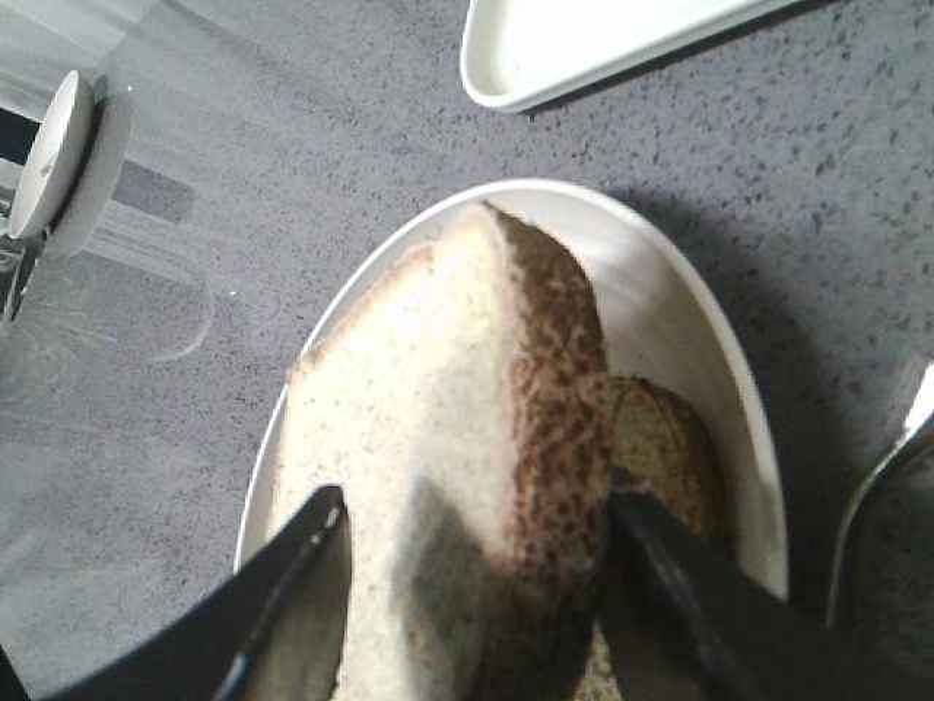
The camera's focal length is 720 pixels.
(1) how much do i slide the jaws over and up or down so they're lined up on the bread seen at x=453, y=402
No need to be exact.
Solution: left by 0 inches and up by 1 inch
(2) Work out how far the gripper fingertips are from the plate seen at x=666, y=329. No need to be exact.
Solution: 3 inches
(3) How far is the bread seen at x=453, y=402 from where the picture was taken? No need to be exact.
Solution: 4 inches
